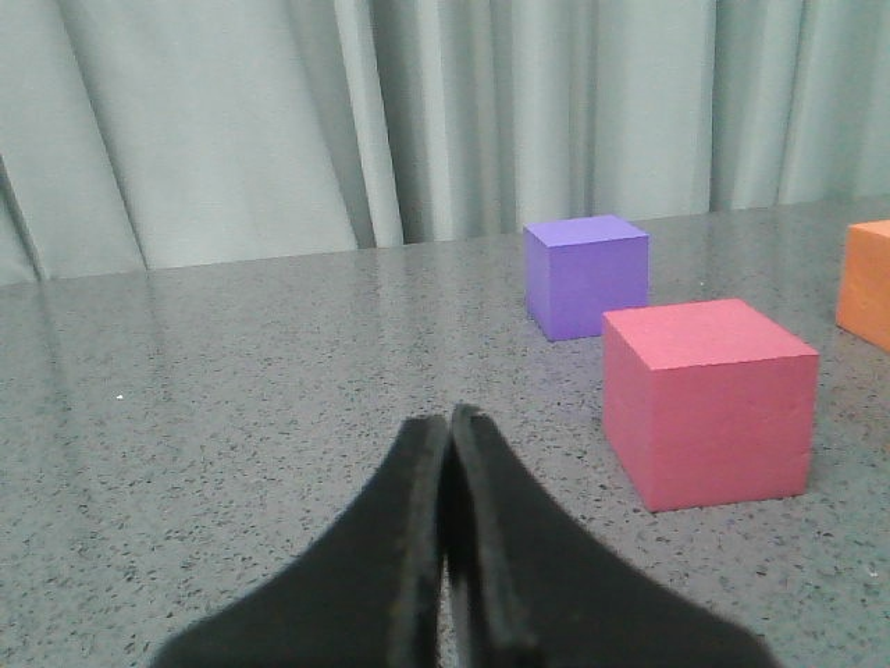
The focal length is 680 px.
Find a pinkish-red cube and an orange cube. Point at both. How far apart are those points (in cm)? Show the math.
Pinkish-red cube: pixel (709, 383), depth ≈ 23.9 cm
Orange cube: pixel (864, 302), depth ≈ 37.5 cm
Difference across the image ≈ 13.9 cm
Depth difference = 37.5 - 23.9 = 13.6 cm
Distance = sqrt(difference across the image^2 + depth difference^2) = sqrt(13.9^2 + 13.6^2) = 19.4 cm
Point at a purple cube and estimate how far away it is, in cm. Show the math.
Position in the image: (586, 263)
Opposite edges: (525, 279), (646, 276)
Size in the image = sqrt((646 - 525)^2 + (279 - 276)^2) = 121 px
Physical size ≈ 7.7 cm
Depth = focal length * physical size / size in the image = 680 * 7.7 / 121 = 43.3 cm
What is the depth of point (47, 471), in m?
0.319
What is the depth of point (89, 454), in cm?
32.9
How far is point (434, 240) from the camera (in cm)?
68.2
